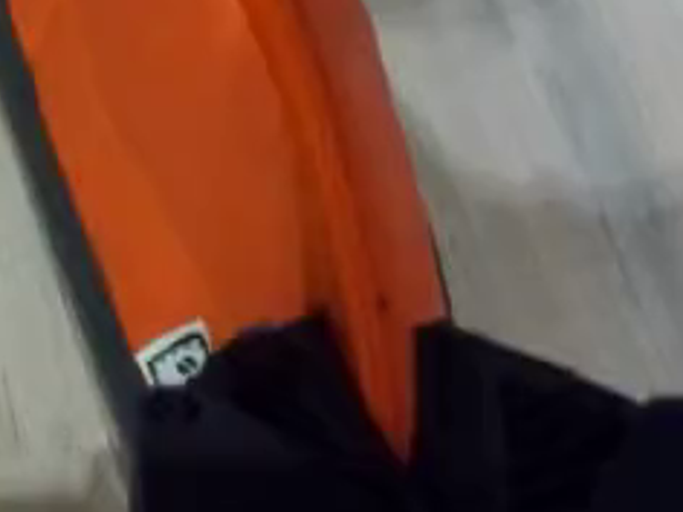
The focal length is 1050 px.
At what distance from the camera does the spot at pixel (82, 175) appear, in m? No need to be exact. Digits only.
0.21

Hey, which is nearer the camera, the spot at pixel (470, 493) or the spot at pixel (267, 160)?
spot at pixel (470, 493)

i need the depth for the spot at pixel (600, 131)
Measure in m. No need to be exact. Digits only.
0.32

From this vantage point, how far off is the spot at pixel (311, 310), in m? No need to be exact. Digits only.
0.19

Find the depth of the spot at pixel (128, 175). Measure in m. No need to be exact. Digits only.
0.20

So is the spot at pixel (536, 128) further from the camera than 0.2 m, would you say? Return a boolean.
true

